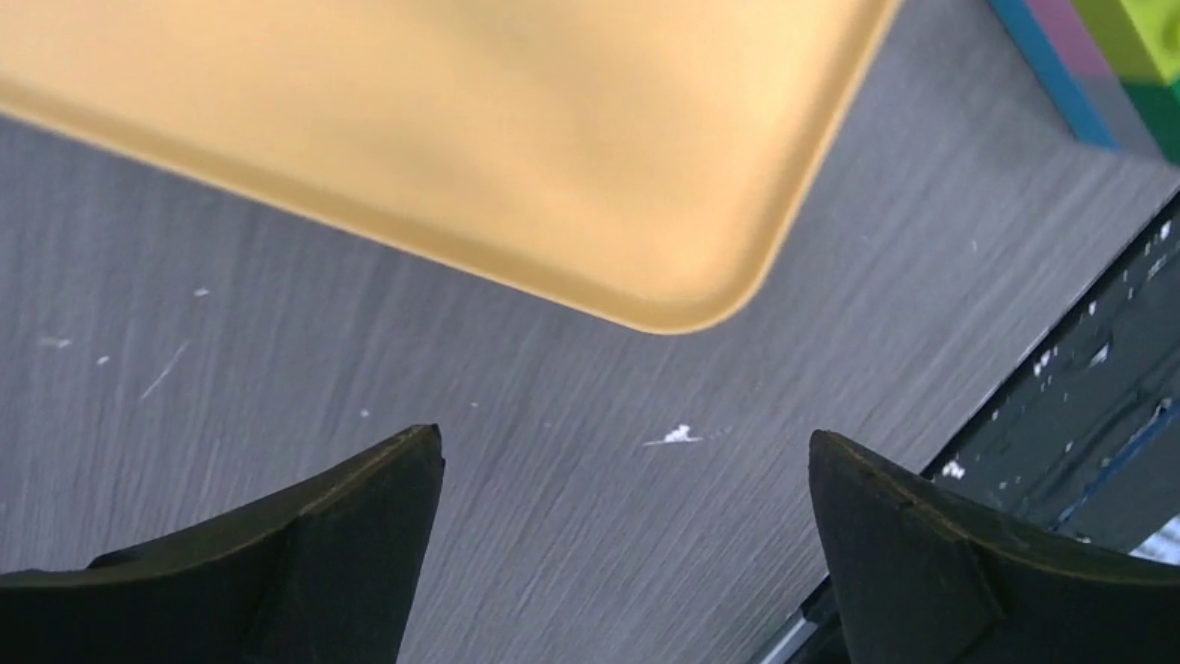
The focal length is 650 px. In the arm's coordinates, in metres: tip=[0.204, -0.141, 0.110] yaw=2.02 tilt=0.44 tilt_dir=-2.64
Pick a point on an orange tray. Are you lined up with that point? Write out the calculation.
Orange tray: pixel (570, 144)
Going straight down, the gripper lands at: (633, 302)
Offset right in the image ≈ -0.020 m
Offset up in the image ≈ 0.055 m
Image right, in the arm's axes = (cos(yaw), sin(yaw)) = (cos(2.02), sin(2.02)) = (-0.434, 0.901)
Image up, in the arm's axes = (-sin(yaw), cos(yaw)) = (-0.901, -0.434)
Move = offset right × image right + offset up × image up = -0.020 × (-0.434, 0.901) + 0.055 × (-0.901, -0.434) = (-0.041, -0.042) m
Target = tip + move = (0.204, -0.141) + (-0.041, -0.042) = (0.163, -0.183) m
Distance to move = √((-0.041)² + (-0.042)²) = 0.059 m
Lined up (within 0.02 m)? 0.059 ≥ 0.02, so no
